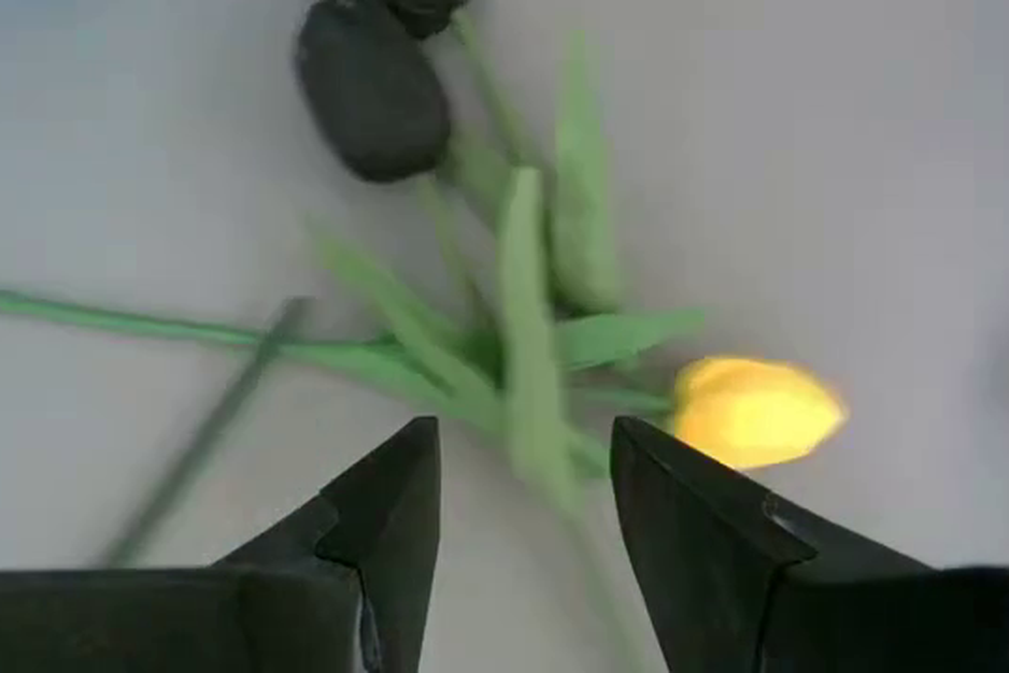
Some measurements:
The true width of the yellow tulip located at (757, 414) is 30mm.
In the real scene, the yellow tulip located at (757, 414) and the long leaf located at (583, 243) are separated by 69mm, point to point.
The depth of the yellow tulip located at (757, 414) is 170mm.
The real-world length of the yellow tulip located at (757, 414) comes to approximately 46mm.
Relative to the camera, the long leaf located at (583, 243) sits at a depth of 176mm.
